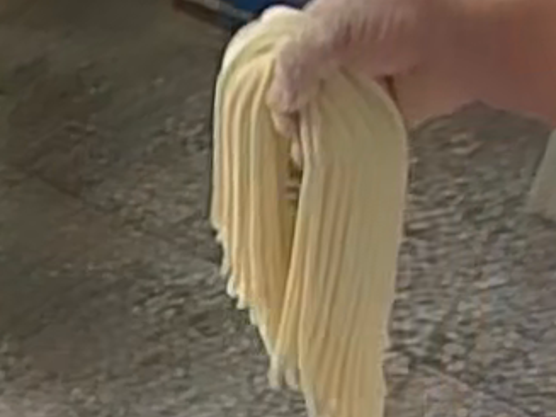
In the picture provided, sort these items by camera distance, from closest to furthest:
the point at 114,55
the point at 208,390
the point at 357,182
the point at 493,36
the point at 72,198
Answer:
the point at 493,36, the point at 357,182, the point at 208,390, the point at 72,198, the point at 114,55

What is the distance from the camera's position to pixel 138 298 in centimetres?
174.6

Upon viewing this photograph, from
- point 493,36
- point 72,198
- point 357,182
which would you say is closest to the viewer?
point 493,36

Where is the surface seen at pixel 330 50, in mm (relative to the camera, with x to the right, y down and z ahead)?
(24, -72, 557)

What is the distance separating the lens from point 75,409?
1.620 m

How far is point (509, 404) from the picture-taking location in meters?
1.676

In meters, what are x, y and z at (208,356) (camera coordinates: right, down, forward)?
(-0.099, 0.210, 1.687)

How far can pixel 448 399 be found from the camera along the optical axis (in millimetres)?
1678

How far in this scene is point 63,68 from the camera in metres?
2.080

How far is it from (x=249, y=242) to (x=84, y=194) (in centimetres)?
126.8

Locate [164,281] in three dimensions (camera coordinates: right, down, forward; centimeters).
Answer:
(-17.0, 10.9, 177.3)

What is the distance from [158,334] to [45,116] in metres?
0.482

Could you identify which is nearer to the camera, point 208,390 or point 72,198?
point 208,390

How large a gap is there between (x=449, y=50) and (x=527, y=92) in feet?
0.140

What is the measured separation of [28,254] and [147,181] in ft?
0.789

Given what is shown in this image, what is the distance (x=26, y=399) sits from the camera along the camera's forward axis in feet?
5.313

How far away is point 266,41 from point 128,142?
55.50 inches

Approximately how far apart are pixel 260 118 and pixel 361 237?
0.083 meters

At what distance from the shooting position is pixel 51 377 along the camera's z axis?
1649mm

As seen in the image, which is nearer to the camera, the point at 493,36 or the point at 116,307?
the point at 493,36

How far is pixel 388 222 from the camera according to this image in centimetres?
63.4

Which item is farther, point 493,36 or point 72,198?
point 72,198

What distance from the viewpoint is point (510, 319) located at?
5.840 feet
